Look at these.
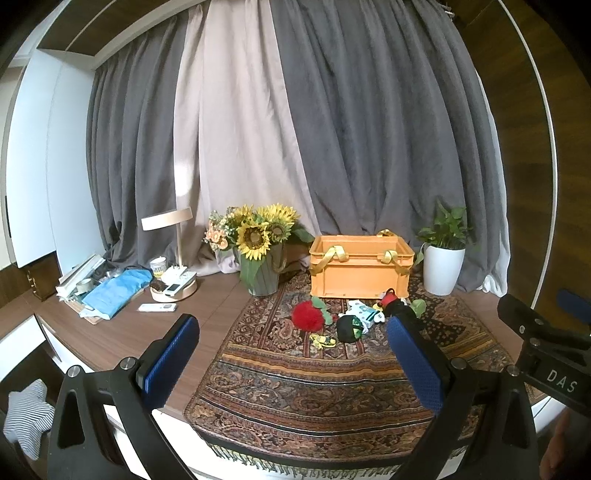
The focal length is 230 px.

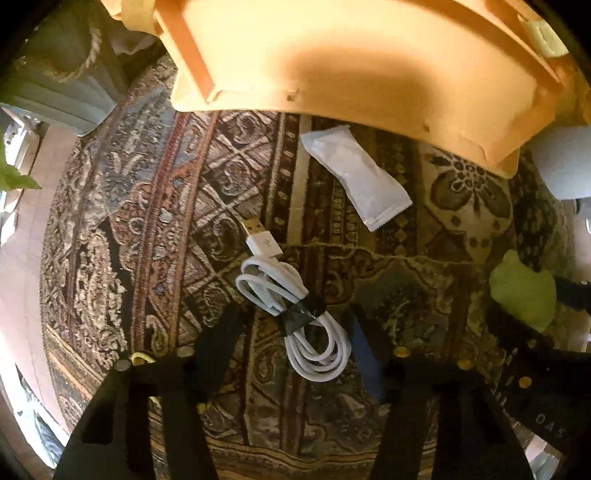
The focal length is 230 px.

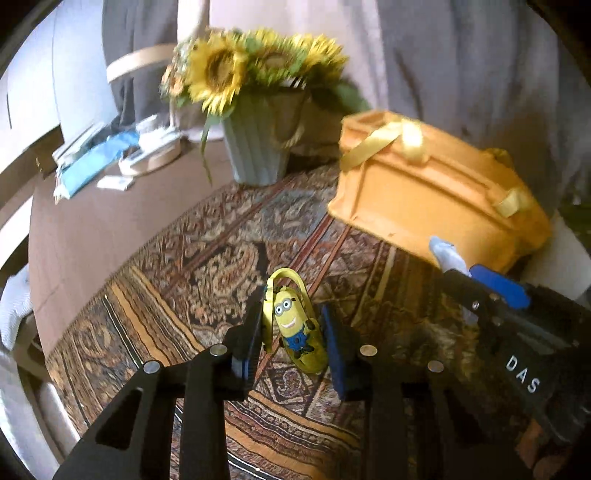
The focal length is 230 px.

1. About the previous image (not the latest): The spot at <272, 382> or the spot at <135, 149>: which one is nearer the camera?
spot at <272, 382>
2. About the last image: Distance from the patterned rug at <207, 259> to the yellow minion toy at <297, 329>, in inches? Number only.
7.7
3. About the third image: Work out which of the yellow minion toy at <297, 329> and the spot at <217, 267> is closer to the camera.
yellow minion toy at <297, 329>
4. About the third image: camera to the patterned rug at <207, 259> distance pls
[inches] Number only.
10.4
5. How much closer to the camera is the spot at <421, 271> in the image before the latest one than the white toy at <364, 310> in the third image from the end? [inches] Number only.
16.0
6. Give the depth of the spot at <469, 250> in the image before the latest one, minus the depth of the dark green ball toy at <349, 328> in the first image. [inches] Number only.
-12.6
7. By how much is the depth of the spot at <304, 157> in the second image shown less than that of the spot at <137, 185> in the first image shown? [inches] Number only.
23.8
